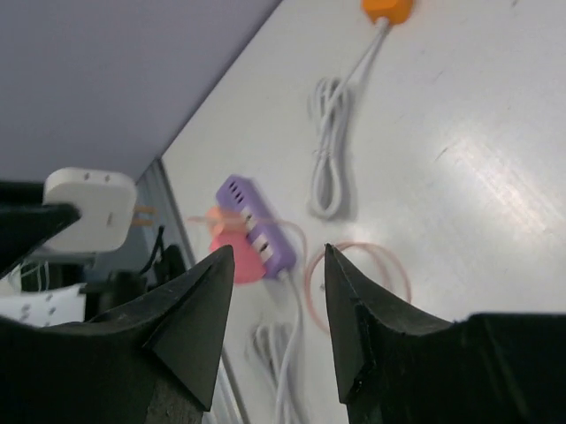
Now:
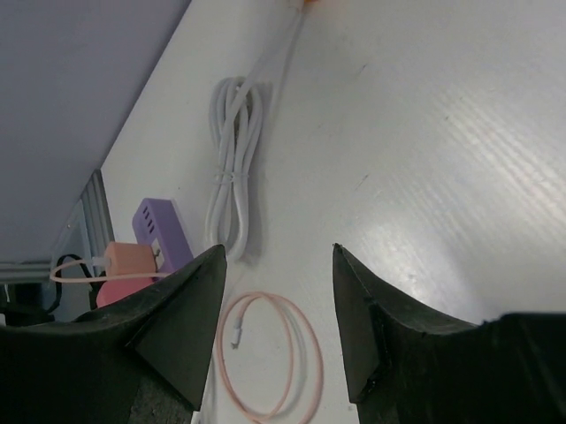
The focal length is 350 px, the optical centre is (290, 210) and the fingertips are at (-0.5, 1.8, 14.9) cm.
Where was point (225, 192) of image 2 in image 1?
[323, 164]
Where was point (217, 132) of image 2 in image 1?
[317, 118]
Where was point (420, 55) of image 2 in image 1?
[489, 65]
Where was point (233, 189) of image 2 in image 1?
[330, 162]
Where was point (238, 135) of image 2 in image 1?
[333, 121]
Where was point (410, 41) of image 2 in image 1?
[481, 55]
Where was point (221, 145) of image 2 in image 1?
[321, 128]
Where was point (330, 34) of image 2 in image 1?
[410, 48]
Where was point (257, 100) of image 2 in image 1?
[345, 96]
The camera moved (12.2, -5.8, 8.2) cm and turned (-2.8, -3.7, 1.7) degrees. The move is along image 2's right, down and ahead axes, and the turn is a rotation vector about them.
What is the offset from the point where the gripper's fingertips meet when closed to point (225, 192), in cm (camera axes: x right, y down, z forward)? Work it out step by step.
In image 1: (323, 164)
Lens distortion: small
Without the rotation = (323, 164) rotated by (2.8, 3.7, -1.7) degrees = (345, 145)
Parallax in x = 345 - 225 = 120 px
Pixels from centre = 345 - 290 = 55 px
Depth = (focal length * move right - pixels from centre * move ahead) / parallax = (350 * 12.2 - 55 * 8.2) / 120 = (4270 - 451) / 120 = 3819 / 120 = 31.8 cm
Right of the camera = (x - centre x) * depth / focal length = (225 - 290) * 31.8 / 350 = -5.9 cm
Down from the camera = (y - centre y) * depth / focal length = (192 - 210) * 31.8 / 350 = -1.6 cm
Offset = (right, down, depth) - fingertips = (-5.9, -1.6, 31.8) - (-0.5, 1.8, 14.9) = (-5.4, -3.4, 16.9) cm
Between the fingers? no
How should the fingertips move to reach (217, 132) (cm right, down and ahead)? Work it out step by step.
In image 1: (317, 118)
Lens distortion: small
Without the rotation = (317, 118) rotated by (2.8, 3.7, -1.7) degrees = (337, 98)
Parallax in x = 337 - 217 = 120 px
Pixels from centre = 337 - 290 = 47 px
Depth = (focal length * move right - pixels from centre * move ahead) / parallax = (350 * 12.2 - 47 * 8.2) / 120 = (4270 - 385.4) / 120 = 3884.6 / 120 = 32.4 cm
Right of the camera = (x - centre x) * depth / focal length = (217 - 290) * 32.4 / 350 = -6.8 cm
Down from the camera = (y - centre y) * depth / focal length = (132 - 210) * 32.4 / 350 = -7.2 cm
Offset = (right, down, depth) - fingertips = (-6.8, -7.2, 32.4) - (-0.5, 1.8, 14.9) = (-6.3, -9.0, 17.5) cm
Between the fingers? no
